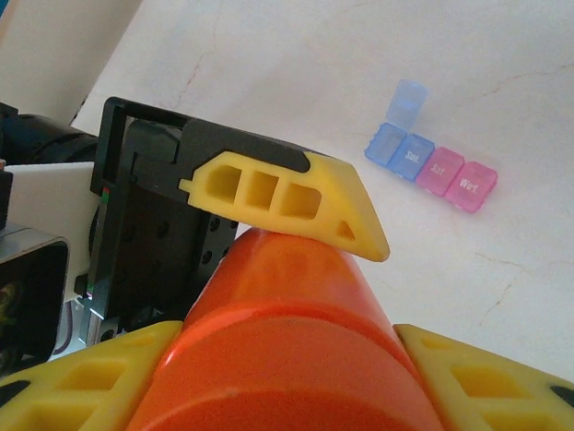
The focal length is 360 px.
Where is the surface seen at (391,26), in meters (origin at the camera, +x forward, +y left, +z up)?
(0.386, -0.112, 0.203)

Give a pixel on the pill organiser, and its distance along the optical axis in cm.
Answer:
[431, 161], 32.4 cm

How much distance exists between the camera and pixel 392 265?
0.348 m

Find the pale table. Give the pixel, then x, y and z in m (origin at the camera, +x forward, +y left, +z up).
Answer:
(293, 56), at (0.437, -0.008, 0.192)

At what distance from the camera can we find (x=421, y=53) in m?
0.367

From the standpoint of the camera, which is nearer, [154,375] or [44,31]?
[154,375]

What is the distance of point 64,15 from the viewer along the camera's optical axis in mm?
586

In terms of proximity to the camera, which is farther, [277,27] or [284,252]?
[277,27]

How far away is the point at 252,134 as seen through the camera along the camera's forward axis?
0.355ft

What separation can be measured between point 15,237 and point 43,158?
77mm

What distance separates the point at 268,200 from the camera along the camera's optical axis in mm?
113

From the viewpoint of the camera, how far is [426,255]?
13.22 inches

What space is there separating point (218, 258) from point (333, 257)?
8.4cm

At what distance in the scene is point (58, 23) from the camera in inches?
23.11

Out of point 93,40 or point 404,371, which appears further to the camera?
point 93,40

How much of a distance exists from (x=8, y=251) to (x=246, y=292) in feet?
0.193

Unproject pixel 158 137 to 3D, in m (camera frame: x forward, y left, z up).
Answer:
(0.112, 0.040, 0.024)

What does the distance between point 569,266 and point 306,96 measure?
30.0 cm

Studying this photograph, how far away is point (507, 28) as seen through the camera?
33.5cm
